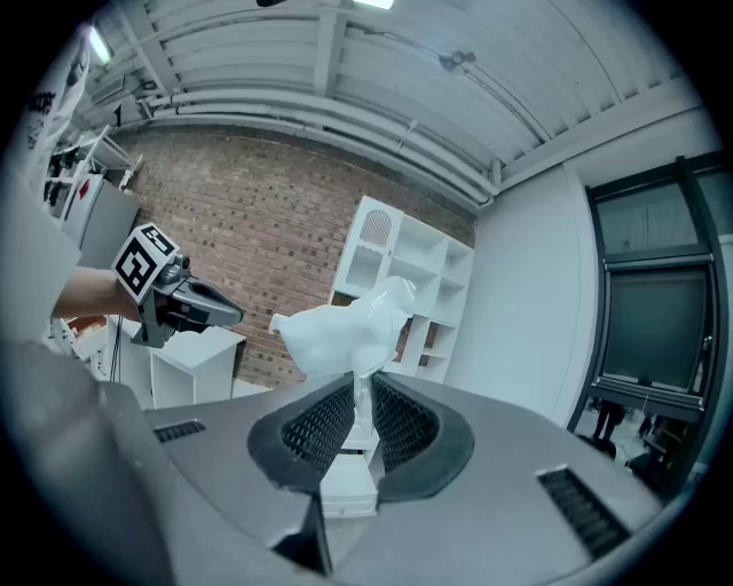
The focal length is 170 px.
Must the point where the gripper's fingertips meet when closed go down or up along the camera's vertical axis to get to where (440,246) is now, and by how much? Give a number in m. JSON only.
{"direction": "up", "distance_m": 0.401}

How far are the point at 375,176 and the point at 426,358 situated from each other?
171.3cm

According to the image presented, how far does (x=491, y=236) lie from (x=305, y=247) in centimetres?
172.4

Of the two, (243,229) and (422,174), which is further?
(422,174)

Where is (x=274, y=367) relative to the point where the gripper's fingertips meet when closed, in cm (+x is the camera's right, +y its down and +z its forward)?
(-71.3, 55.5, 109.8)

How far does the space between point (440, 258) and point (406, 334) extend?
702 mm

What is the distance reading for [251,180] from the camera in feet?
3.77

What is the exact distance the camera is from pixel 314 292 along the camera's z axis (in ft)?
4.23

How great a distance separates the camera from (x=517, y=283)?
1.09 m

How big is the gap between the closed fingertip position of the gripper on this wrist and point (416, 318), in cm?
131.2

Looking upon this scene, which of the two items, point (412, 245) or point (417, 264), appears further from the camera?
point (412, 245)

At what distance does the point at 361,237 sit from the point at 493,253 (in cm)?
126.0

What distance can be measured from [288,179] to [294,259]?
2.297 ft

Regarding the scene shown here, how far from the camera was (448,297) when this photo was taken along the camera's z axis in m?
1.40

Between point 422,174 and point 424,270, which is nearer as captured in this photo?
point 424,270

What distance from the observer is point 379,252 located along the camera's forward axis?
1.08 m

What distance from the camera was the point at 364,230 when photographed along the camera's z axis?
3.480 feet

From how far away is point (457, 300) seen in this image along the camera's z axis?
130.4 cm

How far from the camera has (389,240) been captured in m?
1.10

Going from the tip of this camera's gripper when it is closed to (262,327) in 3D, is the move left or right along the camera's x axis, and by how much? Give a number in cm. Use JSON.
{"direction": "left", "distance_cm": 77.7}

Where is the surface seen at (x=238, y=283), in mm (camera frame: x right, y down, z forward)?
(-968, -57, 1147)

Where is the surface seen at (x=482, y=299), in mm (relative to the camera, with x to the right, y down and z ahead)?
(1044, 77, 1378)

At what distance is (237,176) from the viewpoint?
1.11 meters

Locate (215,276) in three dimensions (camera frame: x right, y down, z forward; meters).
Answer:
(-1.167, -0.111, 1.099)

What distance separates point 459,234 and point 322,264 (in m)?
1.41
